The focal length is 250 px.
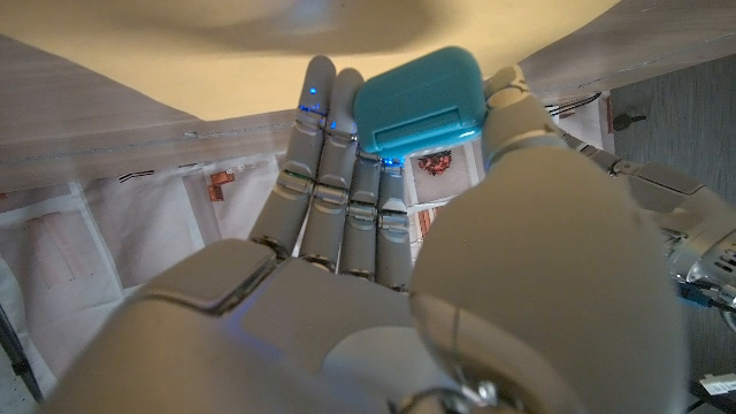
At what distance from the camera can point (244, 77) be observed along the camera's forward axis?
0.552ft

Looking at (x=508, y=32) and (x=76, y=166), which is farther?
(x=76, y=166)

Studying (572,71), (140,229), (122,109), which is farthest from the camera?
(140,229)

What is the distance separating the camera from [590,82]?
1.421 ft

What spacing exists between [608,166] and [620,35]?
0.11m

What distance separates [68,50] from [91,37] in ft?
0.05

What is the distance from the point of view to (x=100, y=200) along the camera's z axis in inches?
19.78

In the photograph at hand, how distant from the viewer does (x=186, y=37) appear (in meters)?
0.12

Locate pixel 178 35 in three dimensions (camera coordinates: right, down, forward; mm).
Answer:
(-82, -73, 113)

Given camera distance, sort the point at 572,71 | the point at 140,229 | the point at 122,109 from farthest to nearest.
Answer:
the point at 140,229
the point at 572,71
the point at 122,109

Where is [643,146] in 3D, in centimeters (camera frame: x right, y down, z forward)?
(83.2, -18.3, 75.8)

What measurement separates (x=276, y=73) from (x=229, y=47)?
0.04 m

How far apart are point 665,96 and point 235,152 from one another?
3.762ft

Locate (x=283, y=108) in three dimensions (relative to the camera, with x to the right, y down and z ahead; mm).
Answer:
(-80, -97, 254)

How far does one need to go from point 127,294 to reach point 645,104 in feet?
4.59

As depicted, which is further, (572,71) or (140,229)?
(140,229)

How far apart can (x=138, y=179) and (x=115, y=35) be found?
536mm

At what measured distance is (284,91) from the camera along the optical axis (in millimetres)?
209

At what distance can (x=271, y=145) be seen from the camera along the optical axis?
1.559 feet

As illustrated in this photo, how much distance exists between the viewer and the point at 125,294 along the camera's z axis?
53.1 cm

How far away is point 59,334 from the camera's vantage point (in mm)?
512

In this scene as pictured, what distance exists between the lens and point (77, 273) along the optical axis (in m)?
0.51
